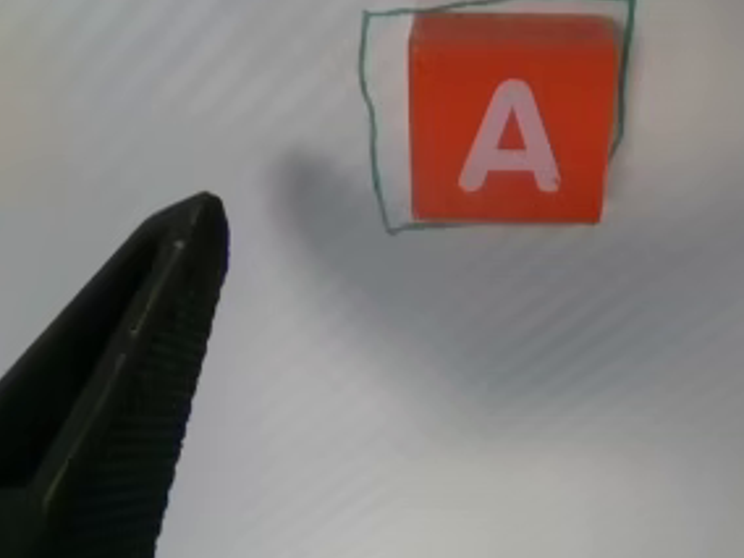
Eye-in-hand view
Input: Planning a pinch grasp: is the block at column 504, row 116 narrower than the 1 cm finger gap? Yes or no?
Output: no
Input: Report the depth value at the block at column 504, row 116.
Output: That's 12.4 cm.
